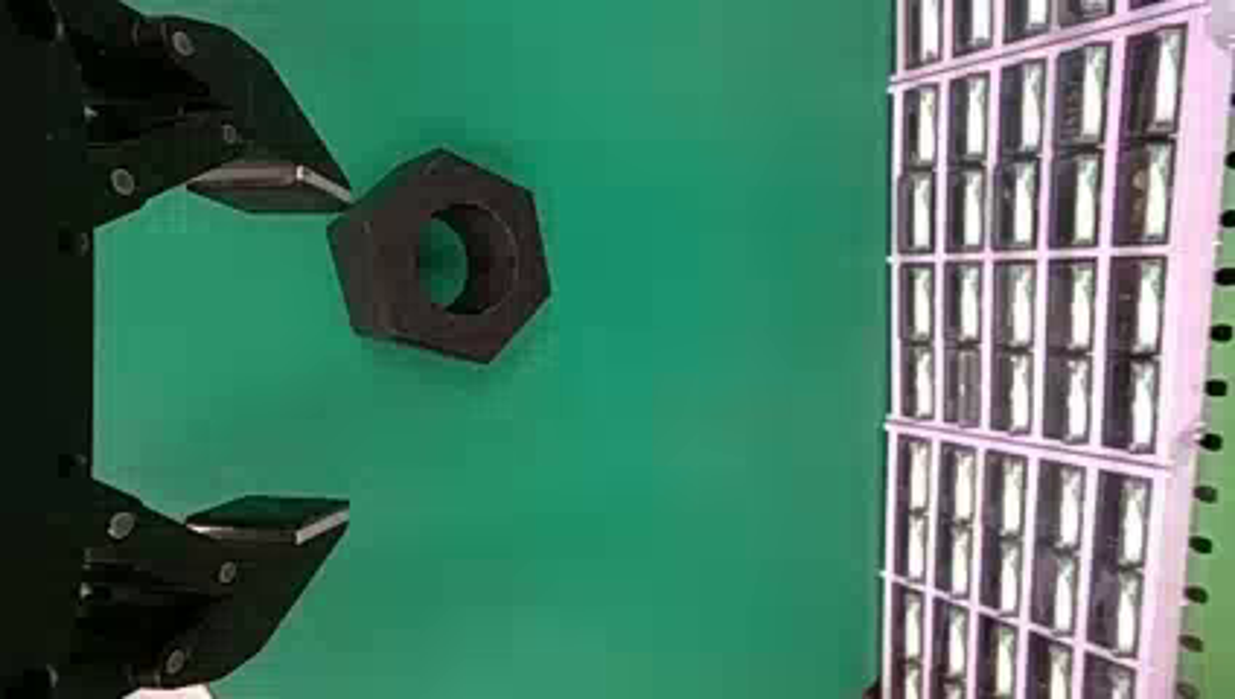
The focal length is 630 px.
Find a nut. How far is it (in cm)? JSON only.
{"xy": [517, 272], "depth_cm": 29.7}
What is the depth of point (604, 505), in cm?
41.2
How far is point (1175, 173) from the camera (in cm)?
44.7
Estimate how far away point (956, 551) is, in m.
0.598
